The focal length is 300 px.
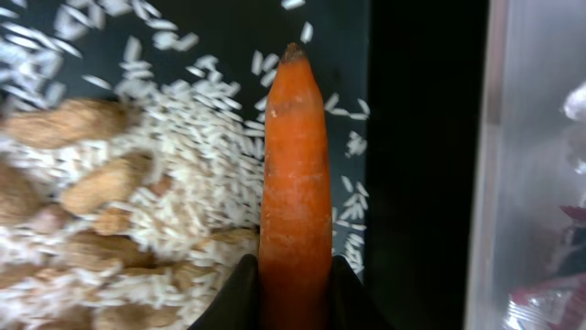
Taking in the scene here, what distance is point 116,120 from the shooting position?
0.082m

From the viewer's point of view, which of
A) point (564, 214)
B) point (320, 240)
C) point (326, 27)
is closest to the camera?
point (320, 240)

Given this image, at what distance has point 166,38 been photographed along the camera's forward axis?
0.294 feet

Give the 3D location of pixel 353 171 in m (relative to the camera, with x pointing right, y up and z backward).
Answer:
(0.023, -0.002, -0.112)

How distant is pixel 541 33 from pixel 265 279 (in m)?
0.148

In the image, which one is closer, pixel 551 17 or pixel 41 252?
pixel 41 252

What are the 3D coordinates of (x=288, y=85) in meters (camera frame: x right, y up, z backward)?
(-0.001, 0.023, -0.086)

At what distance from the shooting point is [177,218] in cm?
9.2

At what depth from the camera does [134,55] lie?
0.088 metres

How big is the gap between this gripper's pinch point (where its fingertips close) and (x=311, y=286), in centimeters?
1.9

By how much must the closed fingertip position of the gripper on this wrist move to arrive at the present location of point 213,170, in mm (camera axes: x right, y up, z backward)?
(-25, 32, -1)

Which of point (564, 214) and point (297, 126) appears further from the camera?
point (564, 214)

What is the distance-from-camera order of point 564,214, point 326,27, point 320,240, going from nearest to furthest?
point 320,240 < point 326,27 < point 564,214

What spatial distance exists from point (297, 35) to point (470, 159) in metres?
0.086

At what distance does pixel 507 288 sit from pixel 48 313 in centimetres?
17.1

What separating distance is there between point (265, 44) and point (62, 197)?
3.00 inches

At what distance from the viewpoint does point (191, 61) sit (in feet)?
0.303

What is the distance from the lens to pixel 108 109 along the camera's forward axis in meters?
0.080

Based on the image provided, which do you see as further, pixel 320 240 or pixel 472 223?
pixel 472 223

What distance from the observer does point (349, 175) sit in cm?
11.2

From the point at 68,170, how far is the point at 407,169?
0.373ft

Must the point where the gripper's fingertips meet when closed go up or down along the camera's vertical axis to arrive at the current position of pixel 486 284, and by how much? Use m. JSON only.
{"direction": "down", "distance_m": 0.020}

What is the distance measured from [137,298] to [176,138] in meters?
0.048

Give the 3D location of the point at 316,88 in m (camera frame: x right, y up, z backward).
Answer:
(0.007, 0.023, -0.090)

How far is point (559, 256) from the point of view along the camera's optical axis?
0.394ft

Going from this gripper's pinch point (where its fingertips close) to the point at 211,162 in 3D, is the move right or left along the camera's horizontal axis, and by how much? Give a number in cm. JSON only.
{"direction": "left", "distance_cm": 2.6}

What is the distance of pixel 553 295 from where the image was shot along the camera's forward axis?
4.75 inches
